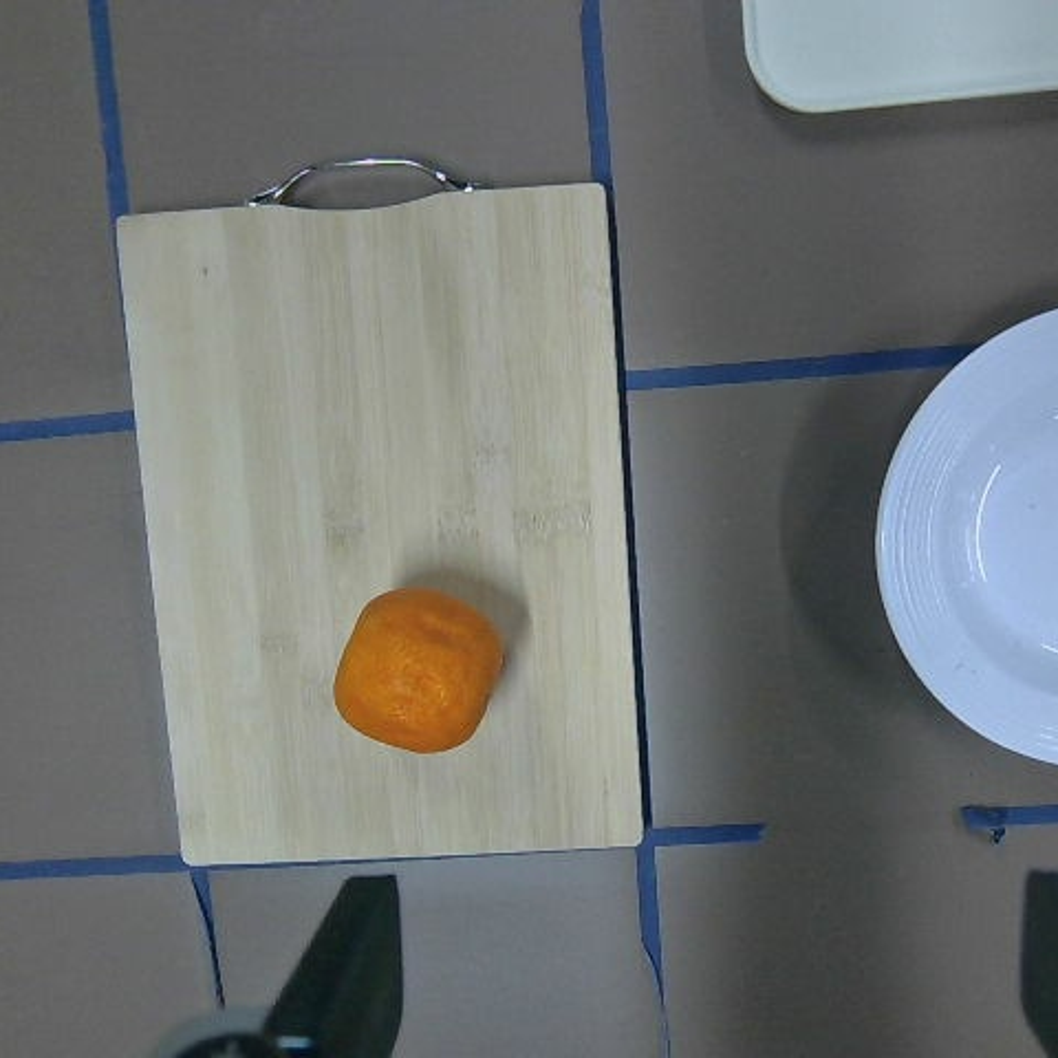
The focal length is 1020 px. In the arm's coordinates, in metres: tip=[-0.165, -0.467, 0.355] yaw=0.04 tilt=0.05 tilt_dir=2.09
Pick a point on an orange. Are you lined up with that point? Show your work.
Orange: at (417, 671)
Going straight down, the gripper lands at: (669, 595)
Gap right in the picture: about -0.112 m
Gap up in the picture: about -0.022 m
Picture right, in the arm's axes = (cos(yaw), sin(yaw)) = (cos(0.04), sin(0.04)) = (0.999, 0.040)
Picture up, in the arm's axes = (-sin(yaw), cos(yaw)) = (-0.040, 0.999)
Move = gap right * picture right + gap up * picture up = -0.112 * (0.999, 0.040) + (-0.022) * (-0.040, 0.999) = (-0.111, -0.026) m
Target = tip + move = (-0.165, -0.467) + (-0.111, -0.026) = (-0.276, -0.493) m
Distance to move = sqrt((-0.111)^2 + (-0.026)^2) = 0.114 m
Lined up (within 0.02 m)? 0.114 >= 0.02, so no
